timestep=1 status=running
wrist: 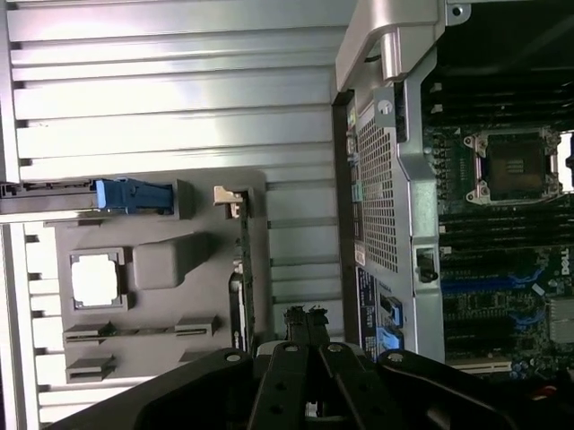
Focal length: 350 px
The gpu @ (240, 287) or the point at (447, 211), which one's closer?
The gpu @ (240, 287)

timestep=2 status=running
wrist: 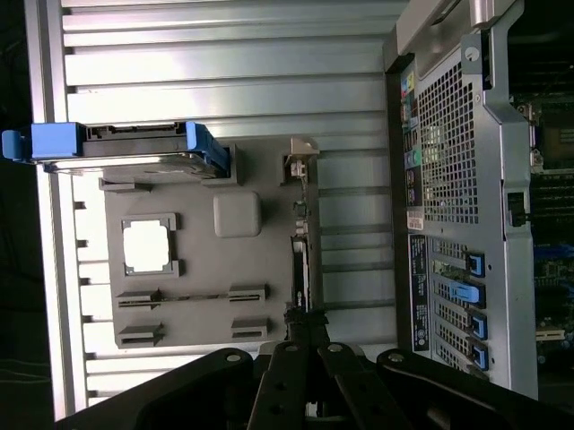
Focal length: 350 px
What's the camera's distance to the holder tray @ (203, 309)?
36.3 cm

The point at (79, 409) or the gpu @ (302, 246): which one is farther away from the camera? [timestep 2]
The point at (79, 409)

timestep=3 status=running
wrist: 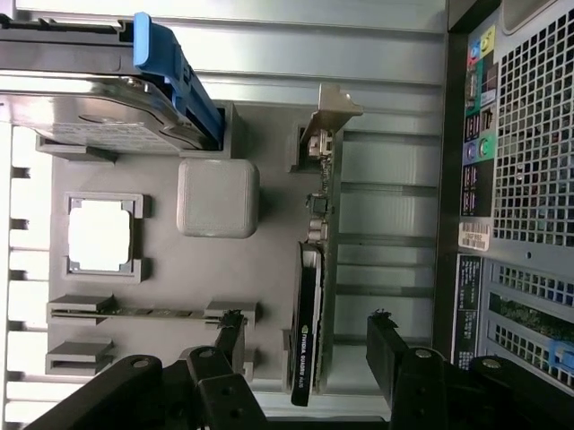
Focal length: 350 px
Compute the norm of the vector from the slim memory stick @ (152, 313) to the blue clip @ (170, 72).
19.1 cm

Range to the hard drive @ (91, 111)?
14.3 cm

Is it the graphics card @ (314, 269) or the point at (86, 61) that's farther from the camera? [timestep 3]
The graphics card @ (314, 269)

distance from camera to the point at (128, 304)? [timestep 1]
35.3 cm

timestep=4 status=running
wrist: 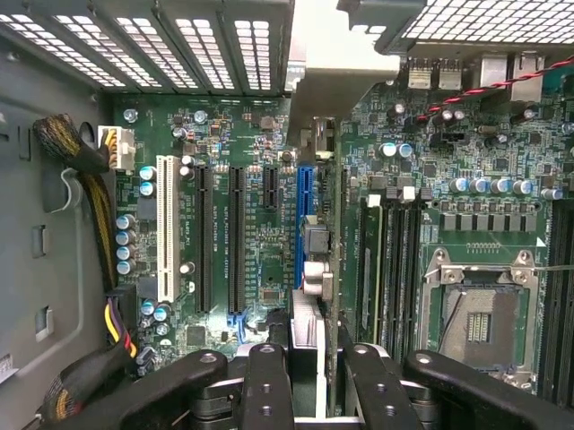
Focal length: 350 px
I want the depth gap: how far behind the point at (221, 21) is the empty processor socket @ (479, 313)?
10.8 cm

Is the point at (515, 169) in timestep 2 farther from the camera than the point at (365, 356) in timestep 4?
Yes

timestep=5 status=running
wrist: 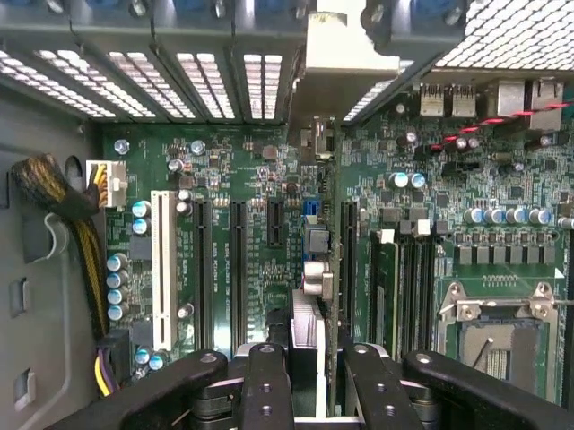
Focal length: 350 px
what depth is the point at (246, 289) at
20.3 cm

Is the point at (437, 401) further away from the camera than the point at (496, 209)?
No

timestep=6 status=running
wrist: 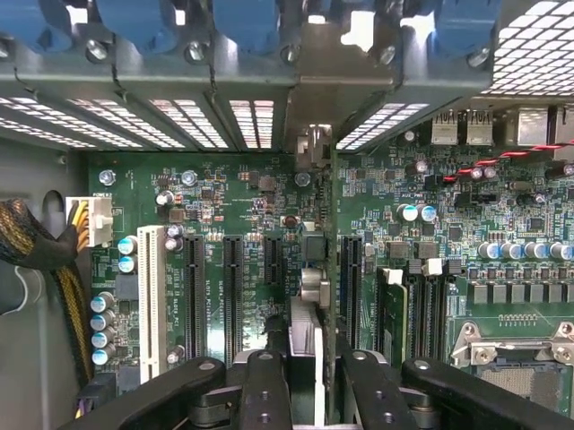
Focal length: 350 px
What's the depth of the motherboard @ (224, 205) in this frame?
18.4 cm

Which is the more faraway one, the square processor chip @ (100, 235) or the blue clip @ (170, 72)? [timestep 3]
The square processor chip

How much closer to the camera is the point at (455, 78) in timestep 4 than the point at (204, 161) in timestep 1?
16.7 cm

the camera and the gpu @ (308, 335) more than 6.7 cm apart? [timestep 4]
Yes

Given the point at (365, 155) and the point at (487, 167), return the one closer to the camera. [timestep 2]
The point at (487, 167)

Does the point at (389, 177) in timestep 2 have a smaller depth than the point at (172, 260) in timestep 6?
No

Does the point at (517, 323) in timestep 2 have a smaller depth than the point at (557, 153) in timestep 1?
Yes

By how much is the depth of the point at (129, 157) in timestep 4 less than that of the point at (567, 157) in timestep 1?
13.8 cm

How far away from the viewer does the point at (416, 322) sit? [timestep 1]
20.4 cm

